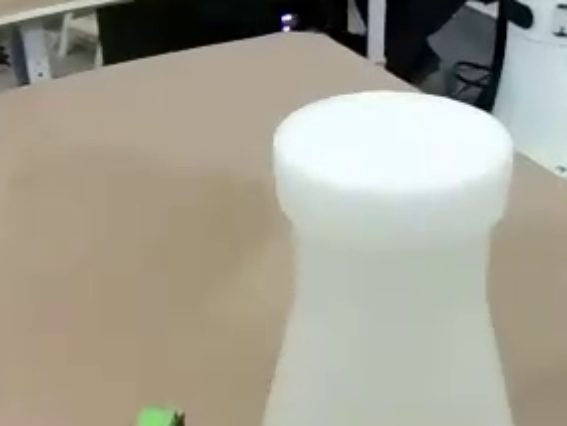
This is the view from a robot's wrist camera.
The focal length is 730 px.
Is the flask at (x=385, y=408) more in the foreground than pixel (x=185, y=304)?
Yes.
